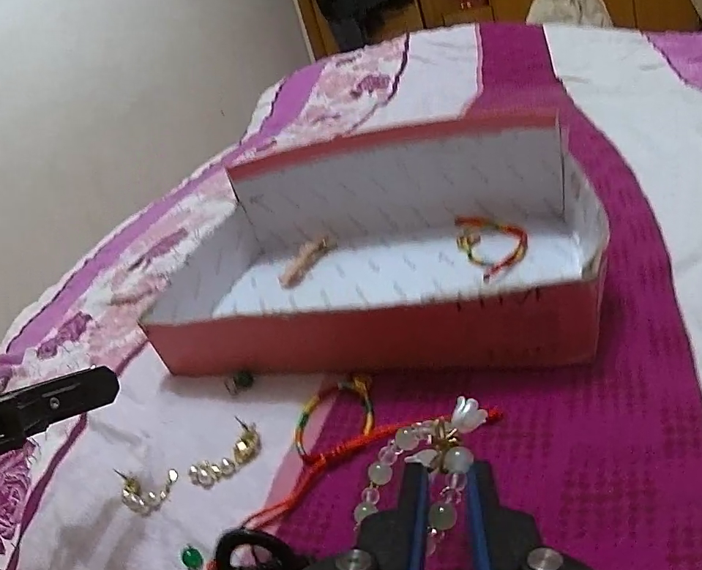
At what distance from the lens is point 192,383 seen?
0.28 metres

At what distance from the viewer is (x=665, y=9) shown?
5.484ft

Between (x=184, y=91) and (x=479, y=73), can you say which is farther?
(x=184, y=91)

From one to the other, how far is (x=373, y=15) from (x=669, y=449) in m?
3.29

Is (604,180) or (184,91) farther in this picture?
(184,91)

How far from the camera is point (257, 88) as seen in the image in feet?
8.49

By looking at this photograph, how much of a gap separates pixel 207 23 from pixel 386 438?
2.67 m

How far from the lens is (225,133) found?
236.4 centimetres

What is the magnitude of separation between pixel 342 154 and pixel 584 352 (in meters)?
0.23

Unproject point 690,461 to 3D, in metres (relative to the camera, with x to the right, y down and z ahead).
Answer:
(0.126, 0.063, 0.124)

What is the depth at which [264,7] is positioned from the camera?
2.59 metres

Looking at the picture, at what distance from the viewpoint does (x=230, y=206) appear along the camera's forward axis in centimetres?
55.1

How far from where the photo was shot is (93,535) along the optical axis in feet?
0.65

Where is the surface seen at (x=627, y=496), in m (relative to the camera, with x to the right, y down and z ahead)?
(0.097, 0.074, 0.124)

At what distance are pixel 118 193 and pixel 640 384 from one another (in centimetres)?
202.1

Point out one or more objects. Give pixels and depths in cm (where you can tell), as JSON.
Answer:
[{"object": "box", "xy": [384, 345], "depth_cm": 21.5}, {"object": "pale green bead bracelet", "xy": [421, 451]}]

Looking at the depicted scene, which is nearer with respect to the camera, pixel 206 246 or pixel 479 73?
pixel 206 246

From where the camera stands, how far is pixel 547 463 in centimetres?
15.0
